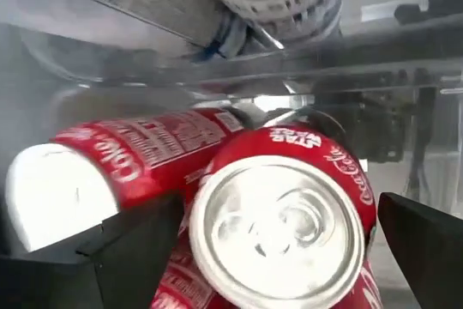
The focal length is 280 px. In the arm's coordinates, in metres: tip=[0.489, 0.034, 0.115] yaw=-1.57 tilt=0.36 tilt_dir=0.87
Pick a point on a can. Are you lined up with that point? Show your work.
Can: pixel (284, 215)
Going straight down, the gripper lands at: (283, 205)
Offset right in the image ≈ 0.004 m
Offset up in the image ≈ 0.003 m
Image right, in the arm's axes = (cos(yaw), sin(yaw)) = (cos(-1.57), sin(-1.57)) = (0.001, -1.000)
Image up, in the arm's axes = (-sin(yaw), cos(yaw)) = (1.000, 0.001)
Move = offset right * image right + offset up * image up = 0.004 * (0.001, -1.000) + 0.003 * (1.000, 0.001) = (0.003, -0.004) m
Goal = tip + move = (0.489, 0.034) + (0.003, -0.004) = (0.492, 0.030) m
Distance to move = sqrt(0.003^2 + (-0.004)^2) = 0.005 m
Lined up (within 0.02 m)? 0.005 < 0.02, so yes
